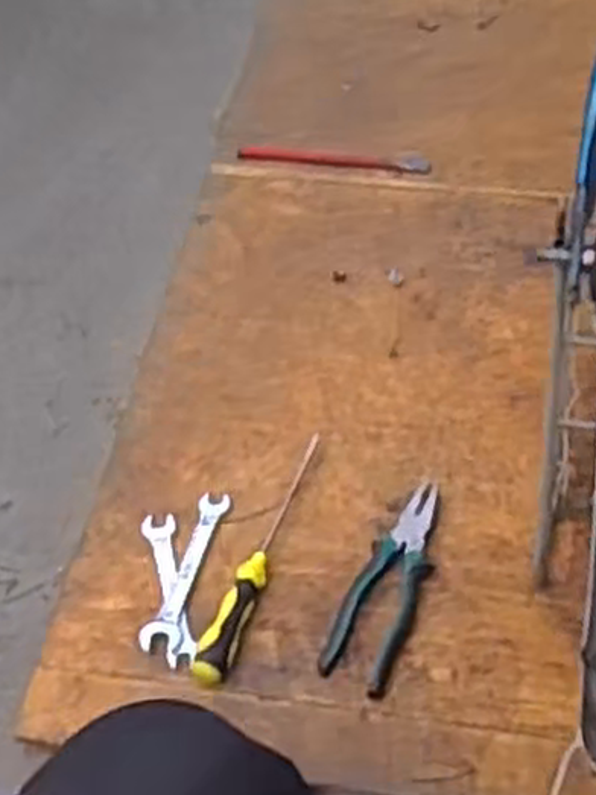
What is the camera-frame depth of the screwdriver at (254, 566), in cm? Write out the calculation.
Edge pixels: (320, 437), (197, 682)
True size across the view ≈ 24.6 cm
Size in the image = √((320 - 197)² + (682 - 437)²) = 274 px
Focal length ≈ 1080 px
Distance = focal length × true size / size in the image = 1080 × 24.6 / 274 = 97.0 cm
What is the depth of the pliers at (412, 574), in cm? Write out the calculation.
Edge pixels: (408, 497), (332, 674)
True size across the view ≈ 16.8 cm
Size in the image = √((408 - 332)² + (674 - 497)²) = 193 px
Distance = focal length × true size / size in the image = 1080 × 16.8 / 193 = 94.0 cm
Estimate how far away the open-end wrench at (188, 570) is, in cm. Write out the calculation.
Edge pixels: (212, 493), (169, 668)
True size across the view ≈ 16.1 cm
Size in the image = √((212 - 169)² + (668 - 493)²) = 180 px
Distance = focal length × true size / size in the image = 1080 × 16.1 / 180 = 96.6 cm
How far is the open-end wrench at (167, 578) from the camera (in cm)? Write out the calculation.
Edge pixels: (149, 515), (170, 668)
True size across the view ≈ 13.7 cm
Size in the image = √((170 - 149)² + (668 - 515)²) = 154 px
Distance = focal length × true size / size in the image = 1080 × 13.7 / 154 = 96.1 cm
